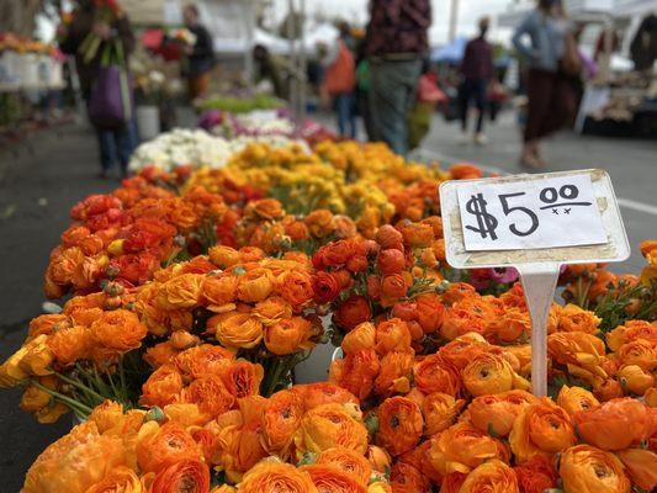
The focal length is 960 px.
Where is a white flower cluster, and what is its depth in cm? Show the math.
Pixel: (196, 149)
Edge pixels: (132, 155), (303, 142)
Size in the image = sqrt((303 - 132)**2 + (155 - 142)**2) = 171 px
Actual size ~ 65.0 cm
Distance from the camera = focal length * actual size / size in the image = 960 * 65.0 / 171 = 364.9 cm
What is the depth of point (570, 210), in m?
1.71
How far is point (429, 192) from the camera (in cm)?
242.5
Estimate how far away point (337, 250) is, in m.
1.81
